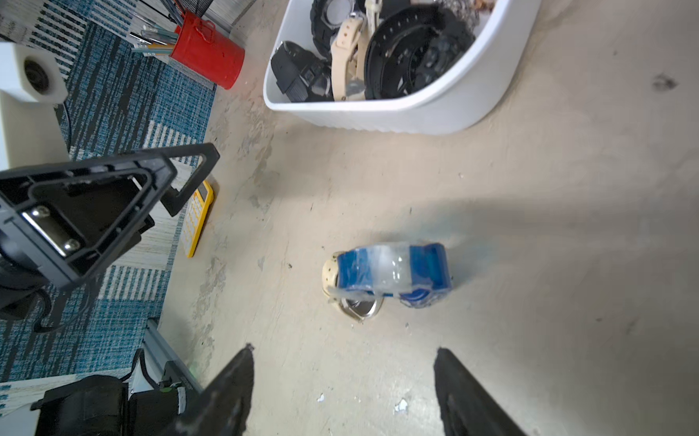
### What is the depth value of the point at [148, 43]? Round it.
19 inches

### distance camera the point at [431, 269]
Round it.
5 inches

### Could you tell me how far apart the point at [63, 33] and the point at [148, 43] really are? Round it.
9 inches

